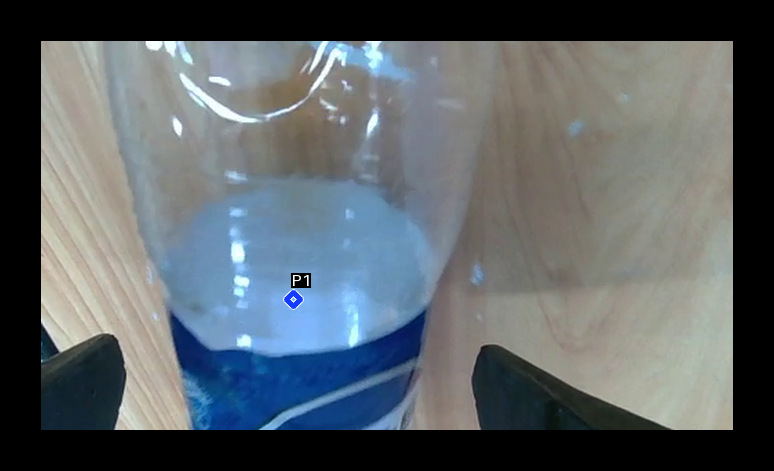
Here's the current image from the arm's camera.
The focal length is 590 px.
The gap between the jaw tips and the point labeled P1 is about 3 centimetres.
